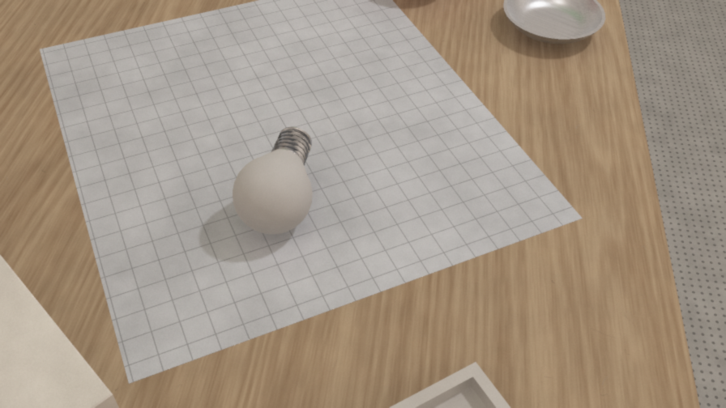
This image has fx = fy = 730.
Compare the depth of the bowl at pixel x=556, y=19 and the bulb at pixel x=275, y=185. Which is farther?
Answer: The bowl.
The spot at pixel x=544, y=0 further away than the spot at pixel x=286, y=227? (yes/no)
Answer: Yes.
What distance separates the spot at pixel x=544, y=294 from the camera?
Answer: ~485 mm.
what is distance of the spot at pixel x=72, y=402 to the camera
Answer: ~337 mm.
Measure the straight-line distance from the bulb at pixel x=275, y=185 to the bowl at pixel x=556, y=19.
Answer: ~366 mm.
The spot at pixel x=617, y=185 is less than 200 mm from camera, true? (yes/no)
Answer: No.
